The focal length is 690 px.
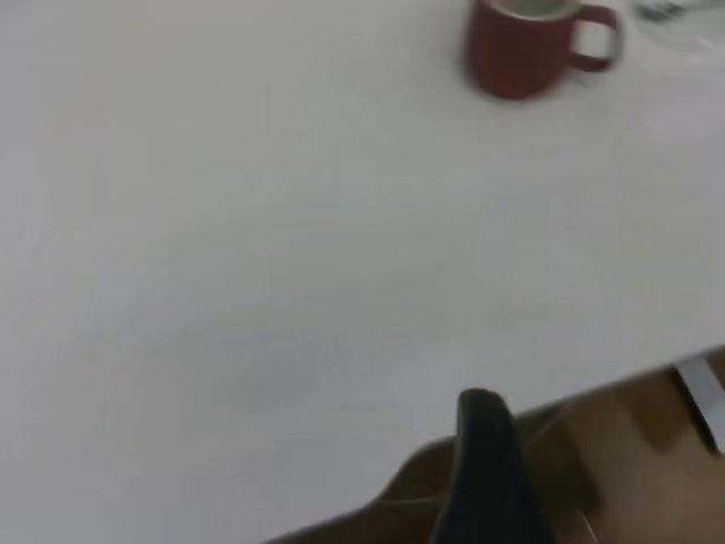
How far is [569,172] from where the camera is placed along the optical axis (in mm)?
546

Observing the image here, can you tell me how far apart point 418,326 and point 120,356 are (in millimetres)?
206

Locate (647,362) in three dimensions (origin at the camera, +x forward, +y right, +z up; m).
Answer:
(0.479, 0.190, -0.056)

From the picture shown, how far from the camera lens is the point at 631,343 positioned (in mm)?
485

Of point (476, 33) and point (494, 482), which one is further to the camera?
point (476, 33)

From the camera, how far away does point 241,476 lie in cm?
44.6

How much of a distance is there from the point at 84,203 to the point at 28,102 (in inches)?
4.49

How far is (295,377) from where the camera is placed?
1.552 feet

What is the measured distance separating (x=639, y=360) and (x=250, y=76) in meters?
0.379

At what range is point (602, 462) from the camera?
1.291m

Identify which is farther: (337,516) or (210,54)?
(210,54)

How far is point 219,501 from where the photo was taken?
0.439m

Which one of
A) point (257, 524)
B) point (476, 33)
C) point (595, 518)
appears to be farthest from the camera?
point (595, 518)

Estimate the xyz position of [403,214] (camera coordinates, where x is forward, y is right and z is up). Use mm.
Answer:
(528, 26, 50)

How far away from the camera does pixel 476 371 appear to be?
0.475 metres

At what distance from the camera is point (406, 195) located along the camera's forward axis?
1.759ft

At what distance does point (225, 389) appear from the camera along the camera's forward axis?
1.540ft

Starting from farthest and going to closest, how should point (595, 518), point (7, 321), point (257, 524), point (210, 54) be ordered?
point (595, 518)
point (210, 54)
point (7, 321)
point (257, 524)

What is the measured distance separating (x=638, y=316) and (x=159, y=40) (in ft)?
1.478

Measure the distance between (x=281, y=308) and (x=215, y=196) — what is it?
109mm

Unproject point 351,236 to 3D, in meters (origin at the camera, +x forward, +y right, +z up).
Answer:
(0.520, -0.014, 0.033)

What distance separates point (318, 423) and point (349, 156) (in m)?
0.214
